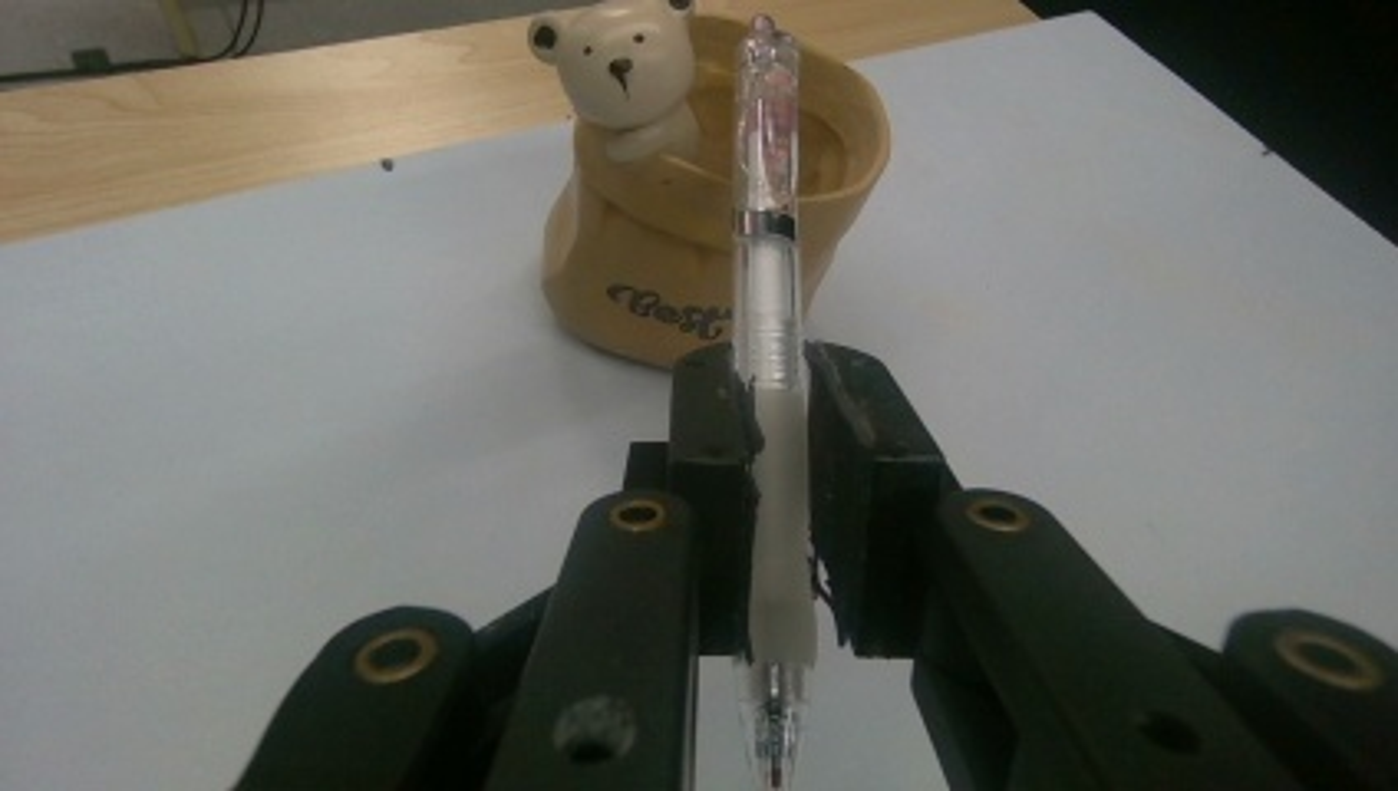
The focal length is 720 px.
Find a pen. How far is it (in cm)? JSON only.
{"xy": [779, 660], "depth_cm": 8.3}
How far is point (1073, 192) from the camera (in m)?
0.316
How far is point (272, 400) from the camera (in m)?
0.197
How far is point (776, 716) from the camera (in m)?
0.081
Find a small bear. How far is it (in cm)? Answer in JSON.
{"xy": [618, 47], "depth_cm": 14.1}
